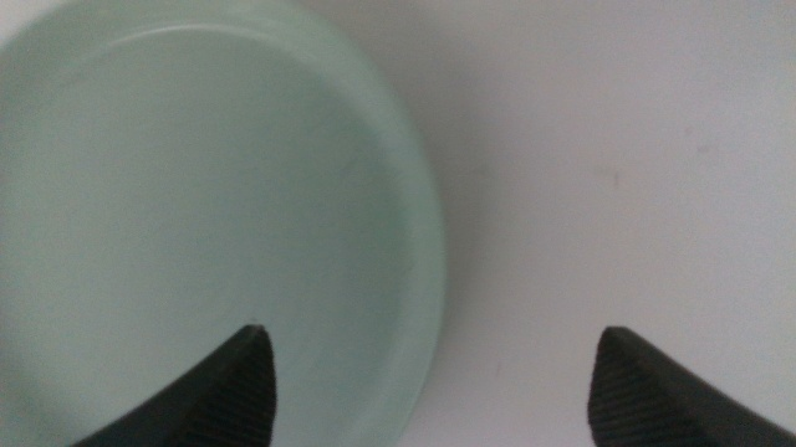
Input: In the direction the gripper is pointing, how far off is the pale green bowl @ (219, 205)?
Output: Around 88 mm forward.
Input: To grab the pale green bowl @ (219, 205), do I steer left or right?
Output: The pale green bowl @ (219, 205)? left.
